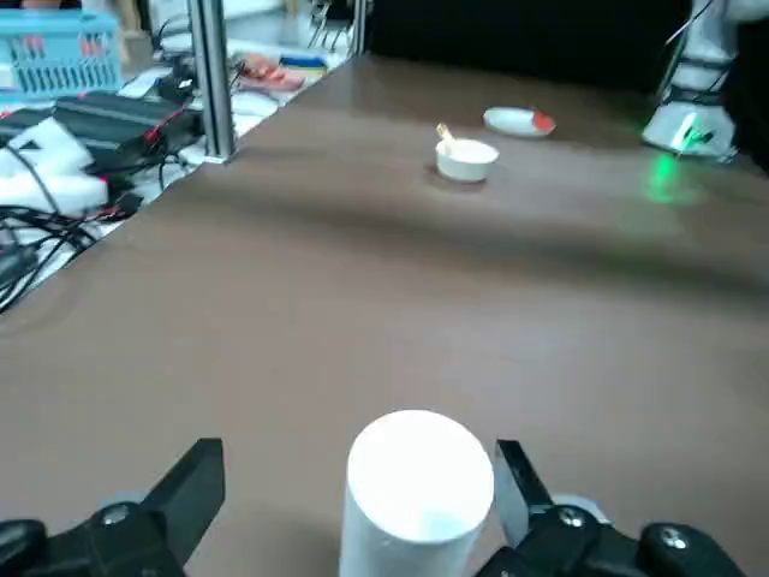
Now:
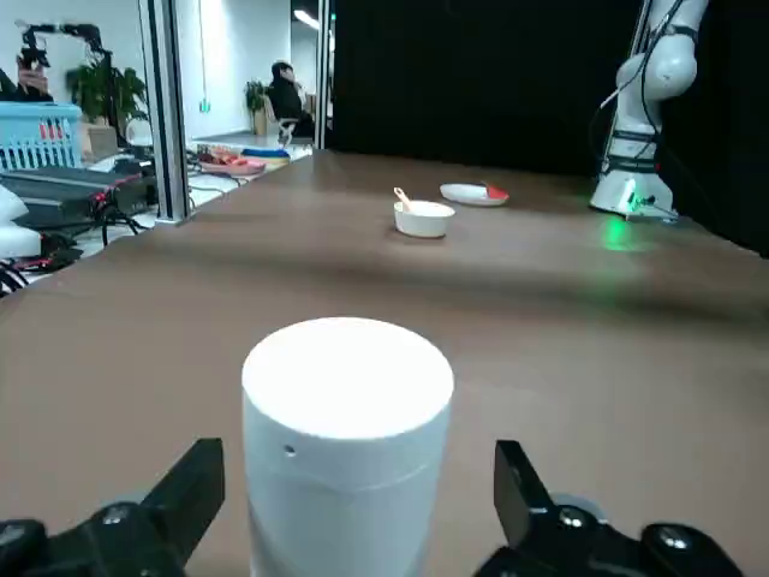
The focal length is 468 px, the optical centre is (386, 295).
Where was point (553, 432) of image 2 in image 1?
[568, 411]
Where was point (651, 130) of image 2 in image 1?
[723, 56]
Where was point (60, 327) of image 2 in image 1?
[139, 286]
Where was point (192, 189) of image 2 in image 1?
[234, 115]
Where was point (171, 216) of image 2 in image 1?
[218, 154]
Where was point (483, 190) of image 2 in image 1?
[529, 118]
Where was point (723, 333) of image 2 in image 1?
[748, 309]
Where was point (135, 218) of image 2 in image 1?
[183, 152]
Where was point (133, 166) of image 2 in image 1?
[175, 88]
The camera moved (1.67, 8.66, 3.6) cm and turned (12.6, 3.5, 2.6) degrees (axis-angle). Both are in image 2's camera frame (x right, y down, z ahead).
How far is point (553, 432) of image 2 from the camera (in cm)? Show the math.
Same point in image 1: (568, 411)
Lens distortion: small
Without the rotation = (568, 411) rotated by (-12.6, -3.5, -2.6) degrees = (557, 516)
Shift in y = 516 − 432 = 84 px
Pixels from centre = 516 − 295 = 221 px
Depth = (focal length × move down − pixels from centre × move ahead) / shift = (468 × 8.66 − 221 × 3.6) / 84 = (4052.88 − 795.6) / 84 = 3257.28 / 84 = 38.8 cm
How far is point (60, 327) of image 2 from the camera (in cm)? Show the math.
Same point in image 1: (139, 286)
Lens distortion: small
Without the rotation = (139, 286) rotated by (-12.6, -3.5, -2.6) degrees = (97, 404)
Shift in y = 404 − 327 = 77 px
Pixels from centre = 404 − 295 = 109 px
Depth = (focal length × move down − pixels from centre × move ahead) / shift = (468 × 8.66 − 109 × 3.6) / 77 = (4052.88 − 392.4) / 77 = 3660.48 / 77 = 47.5 cm
